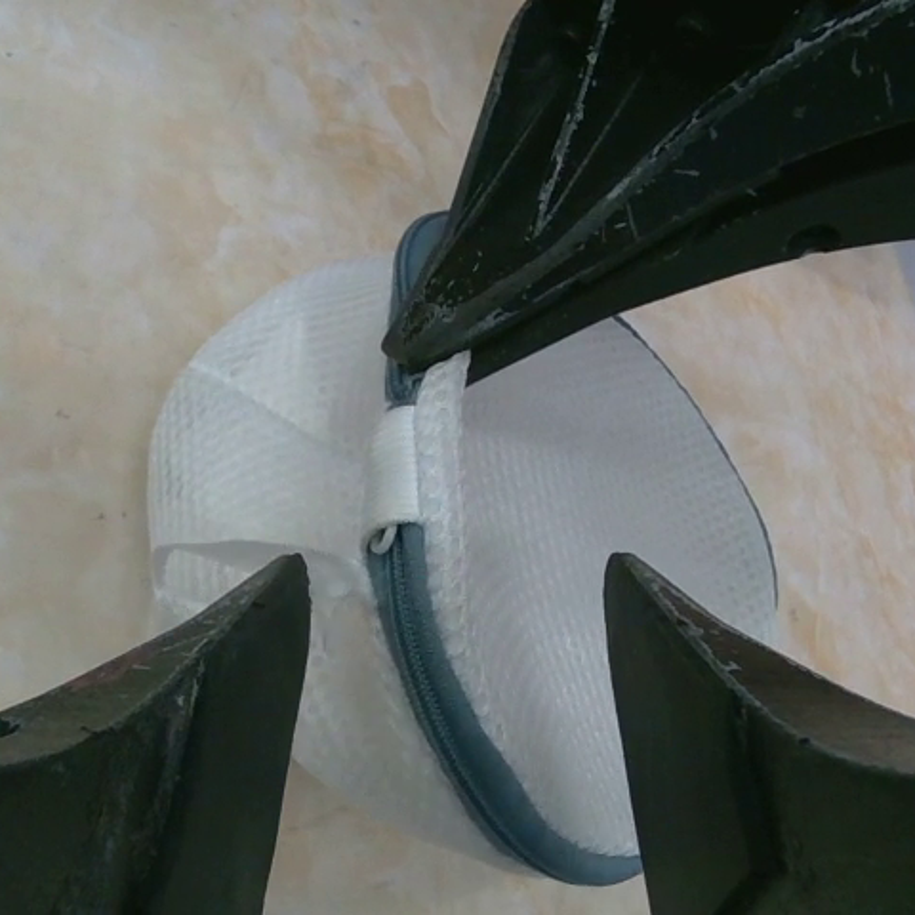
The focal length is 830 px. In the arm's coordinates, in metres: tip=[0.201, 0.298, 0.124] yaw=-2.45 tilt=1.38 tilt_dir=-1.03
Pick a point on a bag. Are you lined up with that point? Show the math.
Bag: at (586, 498)
Where the gripper would land, going straight down: (457, 576)
Gap right in the image: about 0.059 m
Gap up in the image: about 0.040 m
Image right, in the arm's axes = (cos(yaw), sin(yaw)) = (cos(-2.45), sin(-2.45)) = (-0.770, -0.638)
Image up, in the arm's axes = (-sin(yaw), cos(yaw)) = (0.638, -0.770)
Move = gap right * image right + gap up * image up = 0.059 * (-0.770, -0.638) + 0.040 * (0.638, -0.770) = (-0.020, -0.068) m
Goal = tip + move = (0.201, 0.298) + (-0.020, -0.068) = (0.181, 0.230) m
Distance to move = sqrt((-0.020)^2 + (-0.068)^2) = 0.071 m
Lined up (within 0.02 m)? 0.071 >= 0.02, so no
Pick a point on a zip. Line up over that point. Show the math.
Zip: at (410, 639)
Where the gripper would land, going straight down: (457, 576)
Gap right in the image: about -0.007 m
Gap up in the image: about -0.012 m
Image right, in the arm's axes = (cos(yaw), sin(yaw)) = (cos(-2.45), sin(-2.45)) = (-0.770, -0.638)
Image up, in the arm's axes = (-sin(yaw), cos(yaw)) = (0.638, -0.770)
Move = gap right * image right + gap up * image up = -0.007 * (-0.770, -0.638) + (-0.012) * (0.638, -0.770) = (-0.002, 0.014) m
Goal = tip + move = (0.201, 0.298) + (-0.002, 0.014) = (0.199, 0.312) m
Distance to move = sqrt((-0.002)^2 + 0.014^2) = 0.014 m
Lined up before moving (within 0.02 m)? 0.014 < 0.02, so yes
